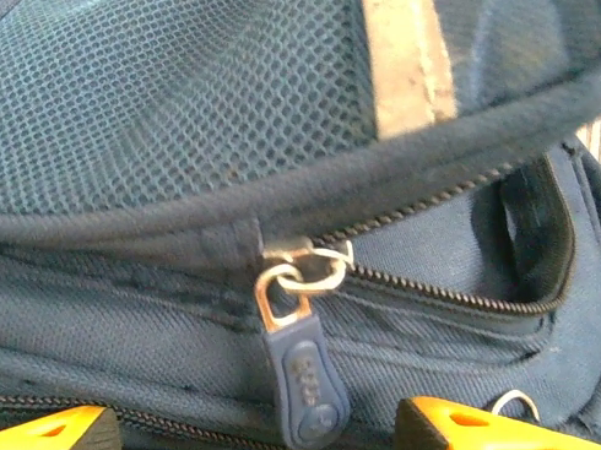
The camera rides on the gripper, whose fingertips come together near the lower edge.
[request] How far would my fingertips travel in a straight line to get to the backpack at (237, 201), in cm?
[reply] 4.7 cm.
